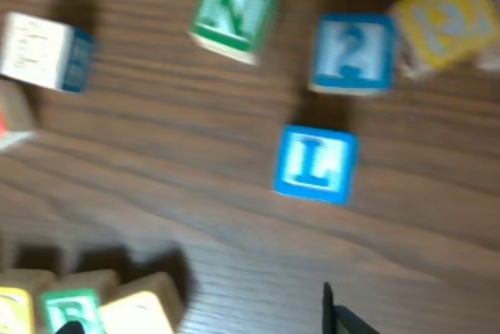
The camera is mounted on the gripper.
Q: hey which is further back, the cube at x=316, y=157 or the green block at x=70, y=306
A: green block
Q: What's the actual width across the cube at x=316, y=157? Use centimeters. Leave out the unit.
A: 3.1
